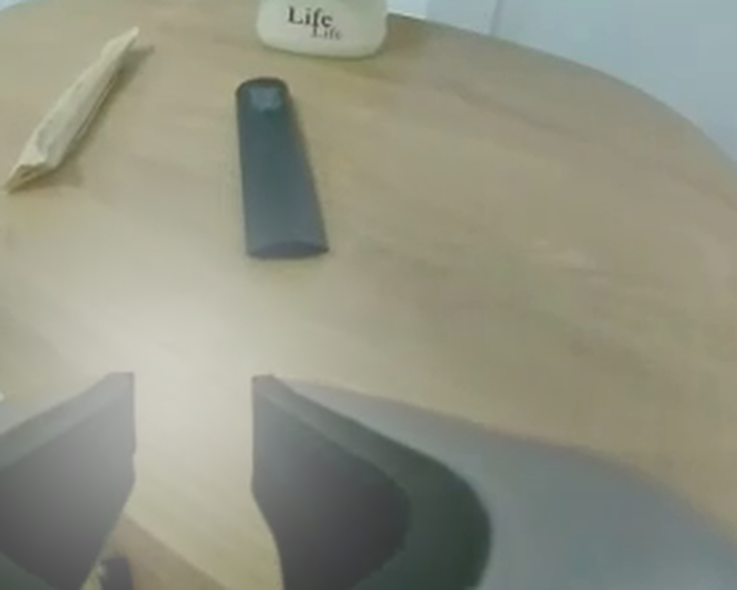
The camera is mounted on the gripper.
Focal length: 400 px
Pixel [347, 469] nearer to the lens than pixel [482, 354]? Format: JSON {"estimate": true}
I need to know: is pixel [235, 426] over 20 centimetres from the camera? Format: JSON {"estimate": false}
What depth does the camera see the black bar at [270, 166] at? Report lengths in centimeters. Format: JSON {"estimate_cm": 22.3}
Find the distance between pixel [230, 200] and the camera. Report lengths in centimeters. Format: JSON {"estimate_cm": 22.1}
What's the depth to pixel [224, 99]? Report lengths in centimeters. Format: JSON {"estimate_cm": 27.3}
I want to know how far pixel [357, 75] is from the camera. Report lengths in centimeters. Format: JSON {"estimate_cm": 32.0}
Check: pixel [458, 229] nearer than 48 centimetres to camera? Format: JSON {"estimate": true}
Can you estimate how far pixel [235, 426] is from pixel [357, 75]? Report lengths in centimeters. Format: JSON {"estimate_cm": 29.1}
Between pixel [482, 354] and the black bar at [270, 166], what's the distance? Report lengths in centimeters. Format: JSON {"estimate_cm": 15.0}
